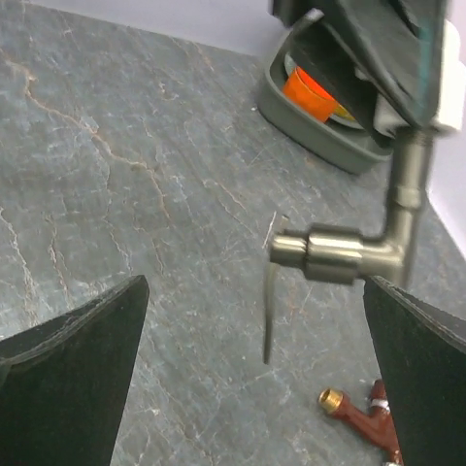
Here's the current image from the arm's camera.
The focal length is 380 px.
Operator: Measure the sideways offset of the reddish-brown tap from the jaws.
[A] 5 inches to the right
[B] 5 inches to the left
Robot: [A] 5 inches to the right
